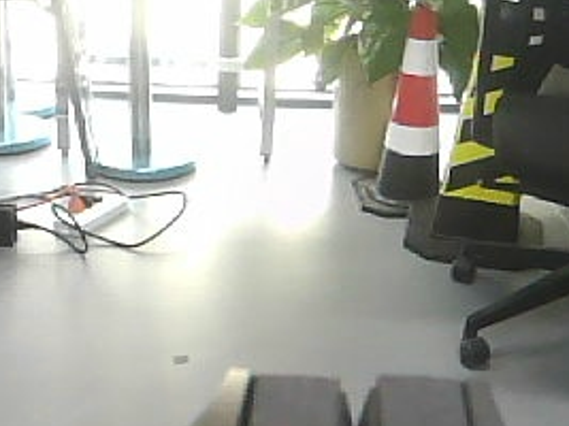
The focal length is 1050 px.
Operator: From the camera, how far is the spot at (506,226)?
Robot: Around 233 centimetres.
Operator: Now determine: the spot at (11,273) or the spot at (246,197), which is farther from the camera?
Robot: The spot at (246,197) is the more distant one.
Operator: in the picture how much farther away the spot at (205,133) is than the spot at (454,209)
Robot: Approximately 78 centimetres.
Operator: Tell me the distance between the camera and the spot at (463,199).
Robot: About 235 centimetres.
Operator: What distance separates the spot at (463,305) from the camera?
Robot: Close to 215 centimetres.
